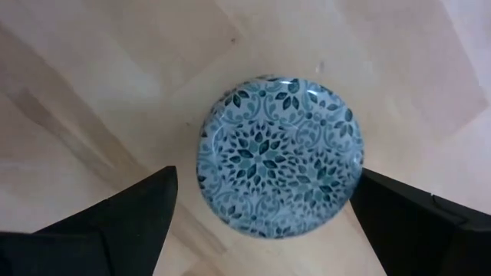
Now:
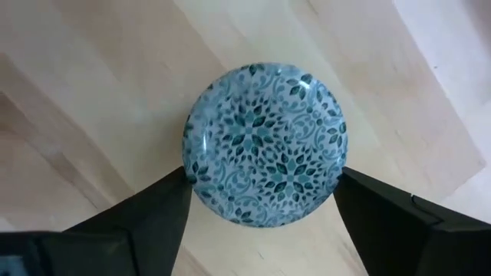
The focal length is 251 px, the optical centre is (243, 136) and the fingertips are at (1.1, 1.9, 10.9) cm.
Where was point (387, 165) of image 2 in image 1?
[389, 107]
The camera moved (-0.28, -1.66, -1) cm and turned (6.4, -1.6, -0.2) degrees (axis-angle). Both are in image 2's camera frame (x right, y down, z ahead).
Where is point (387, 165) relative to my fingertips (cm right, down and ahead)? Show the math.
Same point in image 1: (389, 107)
Lens distortion: small
Corrected for the turn = (389, 107) rotated by (-6.4, 1.6, 0.2) degrees = (398, 135)
Shift in y = 135 - 165 = -30 px
Pixels from centre = 135 - 136 = -1 px
Depth = (focal length * move down - pixels from centre * move ahead) / shift = (251 * (-1.66) - (-1) * (-1)) / (-30) = (-416.66 - 1) / (-30) = -417.66 / (-30) = 13.9 cm
Right of the camera = (x - centre x) * depth / focal length = (387 - 243) * 13.9 / 251 = 8.0 cm
Down from the camera = (y - centre y) * depth / focal length = (165 - 136) * 13.9 / 251 = 1.6 cm
From the fingertips = (right, down, depth) - fingertips = (8.0, 1.6, 13.9) - (1.1, 1.9, 10.9) = (6.9, -0.3, 3.0) cm
Would the fingertips close on that exact spot? no
